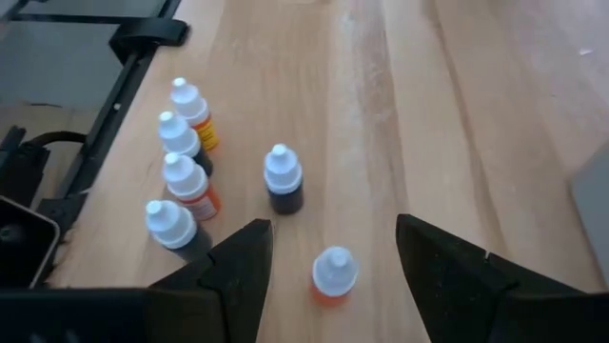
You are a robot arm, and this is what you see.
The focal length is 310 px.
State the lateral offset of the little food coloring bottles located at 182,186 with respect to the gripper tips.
6.6 centimeters left.
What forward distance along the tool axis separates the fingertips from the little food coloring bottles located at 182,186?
Roughly 3.2 centimeters.
